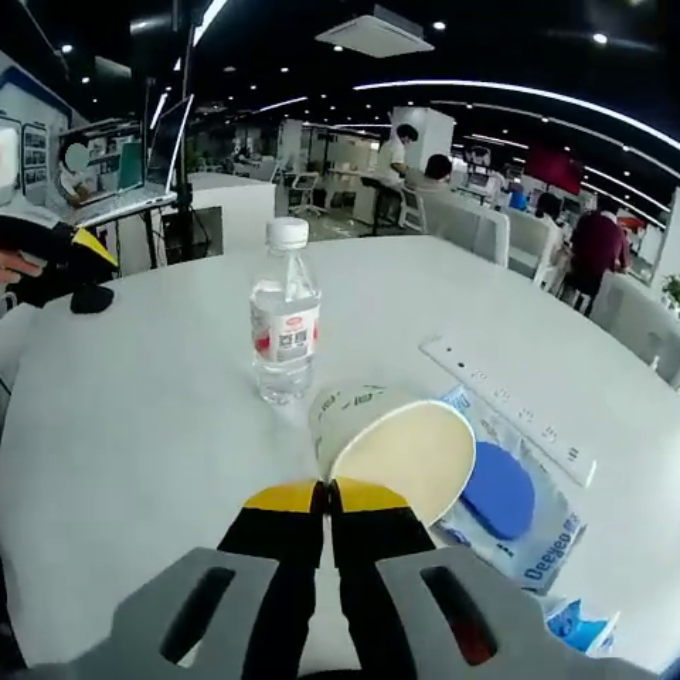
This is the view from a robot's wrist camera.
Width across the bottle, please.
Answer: Edge to edge, the bottle spans 0.054 meters.
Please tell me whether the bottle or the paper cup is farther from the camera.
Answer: Depth comparison of the bottle and the paper cup: the farther is the bottle.
